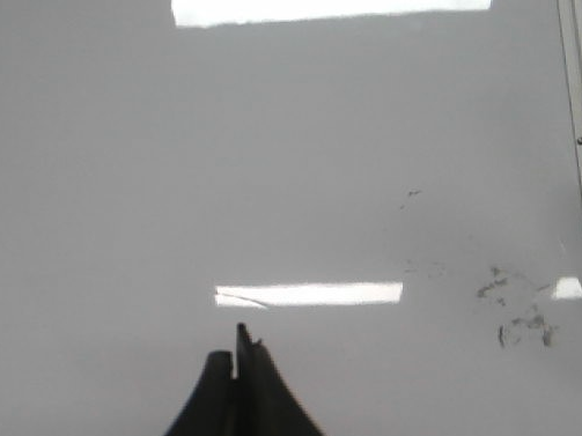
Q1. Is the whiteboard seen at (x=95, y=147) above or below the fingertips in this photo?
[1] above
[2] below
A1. 1

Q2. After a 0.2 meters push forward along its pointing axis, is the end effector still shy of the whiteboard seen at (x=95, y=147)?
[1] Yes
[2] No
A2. 1

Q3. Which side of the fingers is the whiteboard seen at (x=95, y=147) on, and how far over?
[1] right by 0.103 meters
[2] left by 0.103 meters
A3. 2

